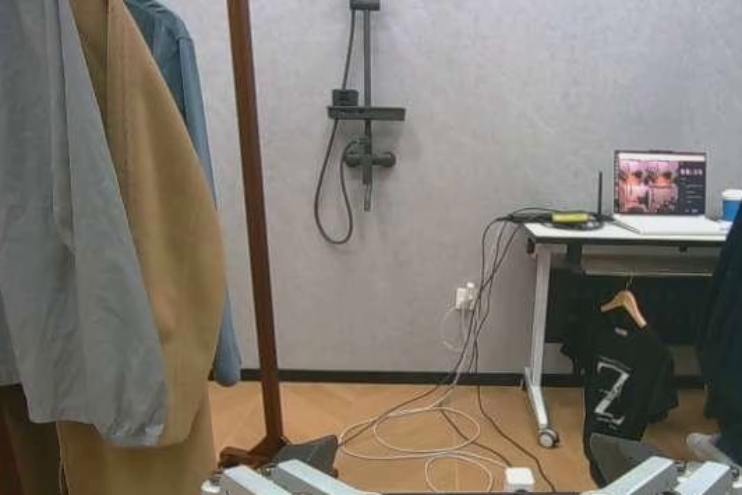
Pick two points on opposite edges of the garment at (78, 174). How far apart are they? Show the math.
Physical span: about 50.4 cm
Edge pixels: (78, 39), (78, 420)
Span in the image = 420 - 39 = 381 px
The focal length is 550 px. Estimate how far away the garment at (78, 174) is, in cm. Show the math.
Depth = focal length * physical span / span in the image = 550 * 50.4 / 381 = 72.8 cm
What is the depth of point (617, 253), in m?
1.89
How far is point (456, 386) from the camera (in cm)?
238.8
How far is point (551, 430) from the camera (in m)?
1.90
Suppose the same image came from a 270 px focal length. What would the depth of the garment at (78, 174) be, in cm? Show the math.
Depth = focal length * physical span / span in the image = 270 * 50.4 / 381 = 35.7 cm
